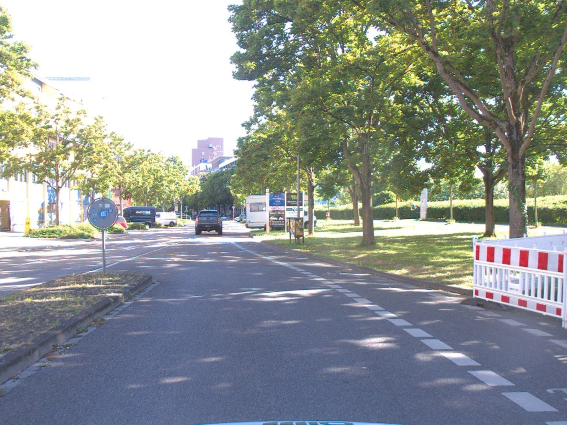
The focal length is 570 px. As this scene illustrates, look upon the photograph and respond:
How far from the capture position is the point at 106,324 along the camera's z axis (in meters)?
7.91

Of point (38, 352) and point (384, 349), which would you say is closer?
point (38, 352)

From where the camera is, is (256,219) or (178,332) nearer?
(178,332)

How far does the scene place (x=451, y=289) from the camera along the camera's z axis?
477 inches

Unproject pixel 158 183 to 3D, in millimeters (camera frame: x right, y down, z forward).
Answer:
(-15499, -3387, 70950)

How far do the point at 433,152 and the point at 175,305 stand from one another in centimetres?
2654

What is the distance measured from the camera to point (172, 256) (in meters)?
21.2

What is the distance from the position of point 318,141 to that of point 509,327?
1642 cm

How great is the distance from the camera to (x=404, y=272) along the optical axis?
49.8ft

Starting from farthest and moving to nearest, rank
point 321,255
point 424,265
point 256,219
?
1. point 256,219
2. point 321,255
3. point 424,265

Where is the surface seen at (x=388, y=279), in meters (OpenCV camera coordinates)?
(2.56, 1.56, 13.99)

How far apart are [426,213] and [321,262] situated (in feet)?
140

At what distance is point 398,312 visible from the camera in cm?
922

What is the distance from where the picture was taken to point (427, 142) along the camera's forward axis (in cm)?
3412

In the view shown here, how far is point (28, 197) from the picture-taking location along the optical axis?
172 feet

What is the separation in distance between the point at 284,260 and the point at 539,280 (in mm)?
10393

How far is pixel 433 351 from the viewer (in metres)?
6.53

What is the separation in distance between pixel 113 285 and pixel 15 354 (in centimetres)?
516

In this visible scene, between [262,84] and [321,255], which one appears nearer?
[321,255]

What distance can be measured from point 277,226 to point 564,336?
129 ft

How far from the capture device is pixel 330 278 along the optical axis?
46.1ft

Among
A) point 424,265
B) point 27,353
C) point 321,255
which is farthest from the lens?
point 321,255

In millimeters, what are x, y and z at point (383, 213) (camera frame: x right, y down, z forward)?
(11900, 51, 67947)
